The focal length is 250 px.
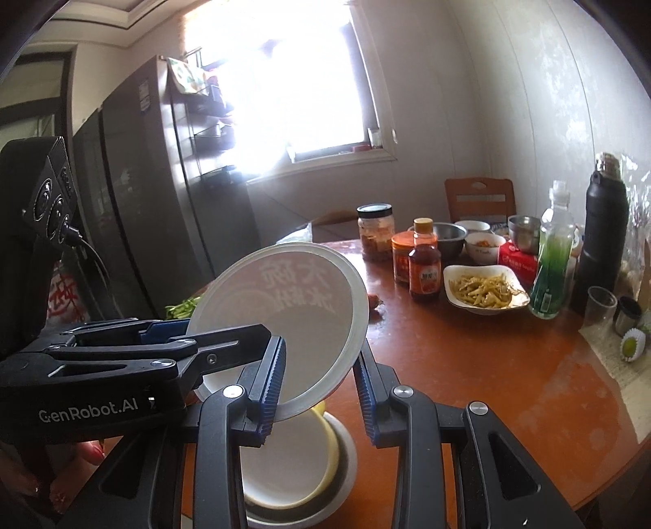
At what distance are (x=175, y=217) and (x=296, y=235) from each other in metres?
0.590

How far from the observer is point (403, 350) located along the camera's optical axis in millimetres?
348

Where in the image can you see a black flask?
(602, 232)

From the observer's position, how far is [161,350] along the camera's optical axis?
73mm

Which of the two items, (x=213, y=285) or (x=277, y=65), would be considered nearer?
(x=213, y=285)

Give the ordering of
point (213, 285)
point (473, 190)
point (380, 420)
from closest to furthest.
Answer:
point (380, 420) → point (213, 285) → point (473, 190)

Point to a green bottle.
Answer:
(553,269)

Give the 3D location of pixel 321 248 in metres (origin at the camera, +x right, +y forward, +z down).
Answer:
(0.000, 0.150, -0.018)

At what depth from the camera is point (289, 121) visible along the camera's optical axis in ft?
4.365

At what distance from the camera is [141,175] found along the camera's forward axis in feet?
2.727

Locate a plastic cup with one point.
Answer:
(600, 305)

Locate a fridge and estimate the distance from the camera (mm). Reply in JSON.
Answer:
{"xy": [143, 204], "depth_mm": 892}

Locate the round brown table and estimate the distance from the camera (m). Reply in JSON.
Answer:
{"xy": [488, 366], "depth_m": 0.274}

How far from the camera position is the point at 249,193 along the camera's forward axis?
147.0cm

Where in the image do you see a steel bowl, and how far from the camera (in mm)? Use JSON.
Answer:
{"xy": [346, 460], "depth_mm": 178}

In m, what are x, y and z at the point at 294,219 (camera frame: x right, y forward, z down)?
(-0.167, 1.518, -0.365)

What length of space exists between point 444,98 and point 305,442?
1.639 meters

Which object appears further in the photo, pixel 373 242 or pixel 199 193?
pixel 199 193

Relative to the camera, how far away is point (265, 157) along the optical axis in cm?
142.2

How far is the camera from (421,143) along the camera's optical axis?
120.6 centimetres

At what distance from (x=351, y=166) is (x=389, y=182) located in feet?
0.791

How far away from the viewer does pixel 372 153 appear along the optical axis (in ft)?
4.232

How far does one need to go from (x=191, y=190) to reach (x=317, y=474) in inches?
43.12
